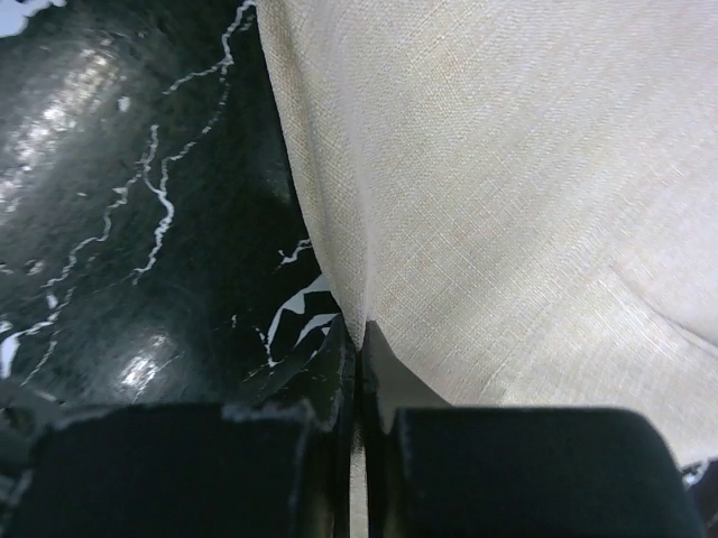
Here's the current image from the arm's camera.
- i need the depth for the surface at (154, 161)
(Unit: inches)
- 4.9 inches
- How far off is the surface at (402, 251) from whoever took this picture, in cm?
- 14.3 centimetres
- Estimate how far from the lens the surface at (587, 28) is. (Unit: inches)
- 5.7 inches
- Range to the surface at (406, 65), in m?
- 0.129 metres
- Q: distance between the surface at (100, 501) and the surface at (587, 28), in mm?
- 179 millimetres
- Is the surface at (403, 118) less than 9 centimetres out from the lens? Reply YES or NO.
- NO
